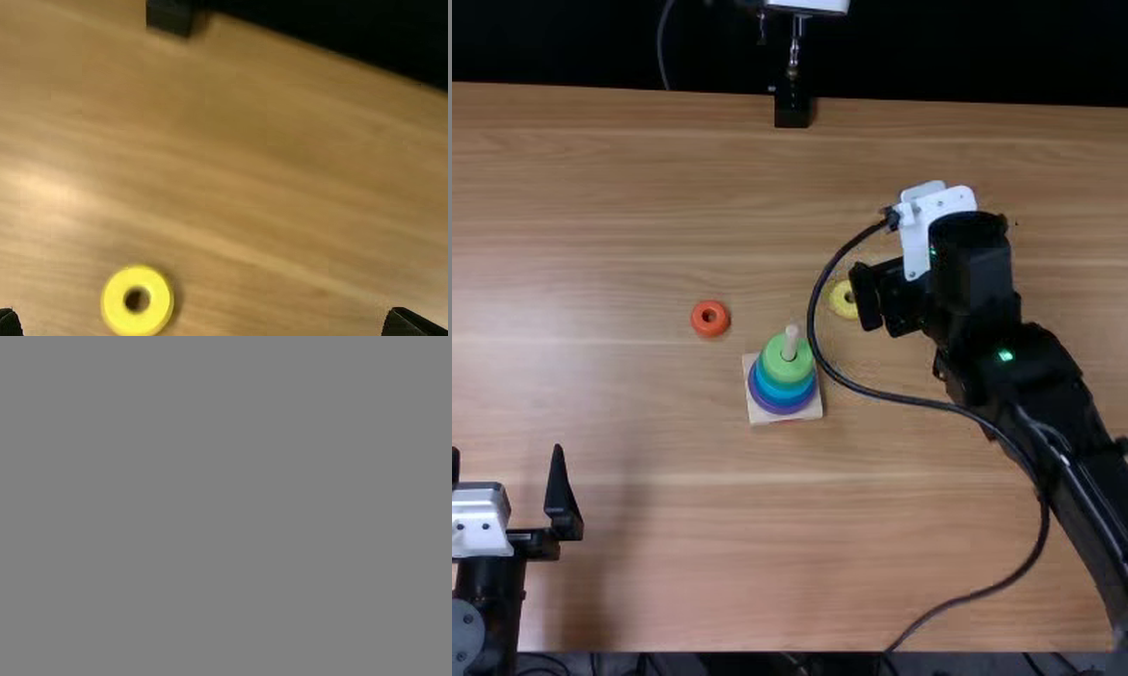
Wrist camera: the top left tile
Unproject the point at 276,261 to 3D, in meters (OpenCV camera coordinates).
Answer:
(0.041, 0.072, 0.288)

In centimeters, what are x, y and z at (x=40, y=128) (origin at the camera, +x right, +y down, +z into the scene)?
(-15.4, -3.3, 30.5)

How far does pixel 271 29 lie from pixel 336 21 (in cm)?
6.8

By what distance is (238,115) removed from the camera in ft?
1.14

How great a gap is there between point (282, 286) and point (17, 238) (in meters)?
0.20

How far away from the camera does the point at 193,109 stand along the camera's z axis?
34.1 cm

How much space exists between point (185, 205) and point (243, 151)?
7.2 centimetres

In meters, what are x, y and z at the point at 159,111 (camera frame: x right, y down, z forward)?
(-0.057, -0.050, 0.333)

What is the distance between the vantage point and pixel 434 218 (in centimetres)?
33.2

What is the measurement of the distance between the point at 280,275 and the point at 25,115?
0.25 meters

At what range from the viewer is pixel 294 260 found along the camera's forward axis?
0.956 feet

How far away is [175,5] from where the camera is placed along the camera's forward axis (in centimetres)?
35.3

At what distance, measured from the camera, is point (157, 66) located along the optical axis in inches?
14.03

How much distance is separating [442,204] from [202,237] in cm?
21.8

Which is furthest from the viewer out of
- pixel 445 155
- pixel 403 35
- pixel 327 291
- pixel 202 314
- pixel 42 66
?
pixel 403 35

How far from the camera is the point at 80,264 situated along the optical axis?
26.0cm

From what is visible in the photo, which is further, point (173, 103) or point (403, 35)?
point (403, 35)

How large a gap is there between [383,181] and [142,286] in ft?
0.75

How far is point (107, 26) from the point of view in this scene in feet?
1.21

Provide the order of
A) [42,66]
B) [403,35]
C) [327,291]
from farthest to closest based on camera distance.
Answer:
1. [403,35]
2. [42,66]
3. [327,291]

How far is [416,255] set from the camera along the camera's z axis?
31.2 cm

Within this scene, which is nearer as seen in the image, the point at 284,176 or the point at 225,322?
the point at 225,322

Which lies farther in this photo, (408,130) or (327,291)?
(408,130)
